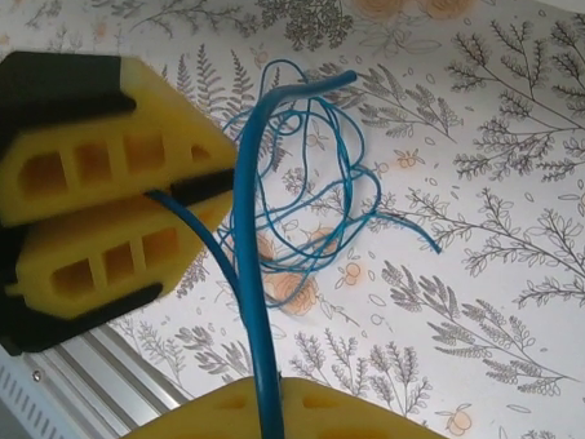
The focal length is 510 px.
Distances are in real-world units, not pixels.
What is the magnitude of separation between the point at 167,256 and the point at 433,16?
0.777 ft

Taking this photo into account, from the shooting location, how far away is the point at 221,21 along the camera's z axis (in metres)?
0.37

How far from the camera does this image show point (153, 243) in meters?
0.14

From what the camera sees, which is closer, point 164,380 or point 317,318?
point 317,318

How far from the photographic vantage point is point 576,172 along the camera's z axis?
25.9 centimetres

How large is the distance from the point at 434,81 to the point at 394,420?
25.5cm

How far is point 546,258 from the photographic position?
26.2cm

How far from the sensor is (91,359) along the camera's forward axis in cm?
40.7

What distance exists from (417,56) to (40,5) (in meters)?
0.38

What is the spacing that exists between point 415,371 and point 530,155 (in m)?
0.13

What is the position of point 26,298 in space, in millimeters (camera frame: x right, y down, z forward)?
(-63, 19, 117)

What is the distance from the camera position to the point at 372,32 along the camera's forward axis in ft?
1.03

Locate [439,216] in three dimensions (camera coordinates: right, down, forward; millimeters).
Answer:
(82, -2, 288)

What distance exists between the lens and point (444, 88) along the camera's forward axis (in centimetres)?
29.1

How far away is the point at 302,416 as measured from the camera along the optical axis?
0.07 m

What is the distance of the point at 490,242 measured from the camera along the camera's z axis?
0.903 ft

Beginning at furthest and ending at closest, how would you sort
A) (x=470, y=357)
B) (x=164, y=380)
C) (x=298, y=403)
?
(x=164, y=380), (x=470, y=357), (x=298, y=403)

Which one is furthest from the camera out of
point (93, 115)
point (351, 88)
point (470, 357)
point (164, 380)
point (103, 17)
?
point (103, 17)

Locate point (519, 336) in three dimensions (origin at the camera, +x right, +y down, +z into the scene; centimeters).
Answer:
(11.7, 6.0, 26.6)

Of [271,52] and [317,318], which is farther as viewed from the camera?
[271,52]

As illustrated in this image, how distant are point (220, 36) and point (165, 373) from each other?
0.25 metres

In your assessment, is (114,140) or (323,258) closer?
(114,140)

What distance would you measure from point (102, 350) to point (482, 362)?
0.29 m
